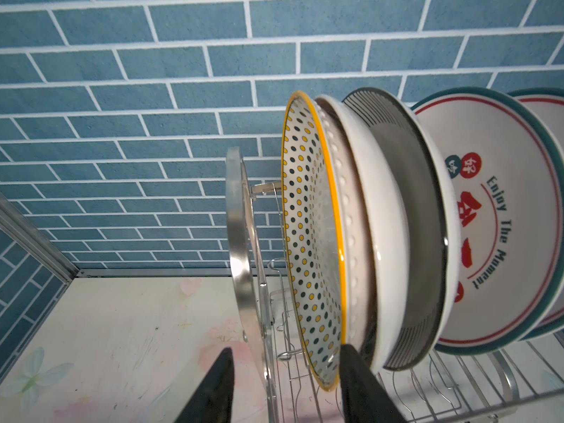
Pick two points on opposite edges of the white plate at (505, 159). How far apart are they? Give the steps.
Physical span ~ 15.3 cm
Edges: (488, 89), (512, 341)
Apparent span = sqrt((512 - 488)**2 + (341 - 89)**2) = 253 px
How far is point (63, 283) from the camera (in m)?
0.620
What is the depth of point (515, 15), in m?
0.294
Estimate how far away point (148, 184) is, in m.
0.466
